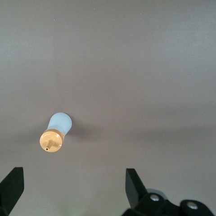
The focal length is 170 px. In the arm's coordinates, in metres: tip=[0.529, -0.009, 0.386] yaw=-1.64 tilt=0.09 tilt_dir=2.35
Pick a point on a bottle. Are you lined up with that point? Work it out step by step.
Bottle: at (55, 135)
Going straight down, the gripper lands at: (90, 105)
Gap right in the image ≈ -0.075 m
Gap up in the image ≈ -0.044 m
Image right, in the arm's axes = (cos(yaw), sin(yaw)) = (cos(-1.64), sin(-1.64)) = (-0.069, -0.998)
Image up, in the arm's axes = (-sin(yaw), cos(yaw)) = (0.998, -0.069)
Move = gap right × image right + gap up × image up = -0.075 × (-0.069, -0.998) + (-0.044) × (0.998, -0.069) = (-0.039, 0.078) m
New position = tip + move = (0.529, -0.009) + (-0.039, 0.078) = (0.490, 0.069) m
Length of the move = √((-0.039)² + 0.078²) = 0.087 m
Lined up (within 0.02 m)? 0.087 ≥ 0.02, so no
